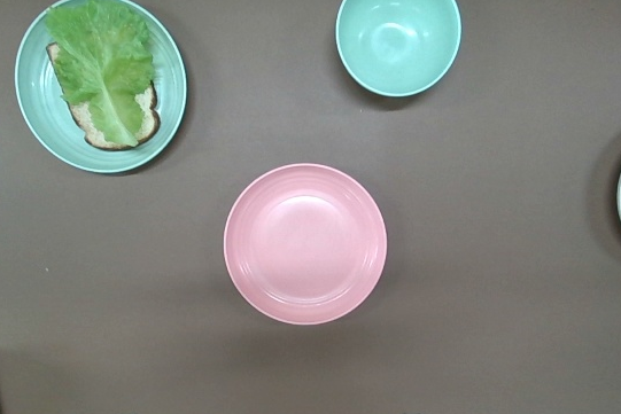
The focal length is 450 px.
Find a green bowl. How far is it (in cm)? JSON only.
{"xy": [400, 23], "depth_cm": 51.1}
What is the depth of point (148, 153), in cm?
53.3
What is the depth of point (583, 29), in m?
0.519
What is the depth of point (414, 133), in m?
0.541
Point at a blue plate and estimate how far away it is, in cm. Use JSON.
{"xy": [47, 115], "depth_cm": 52.9}
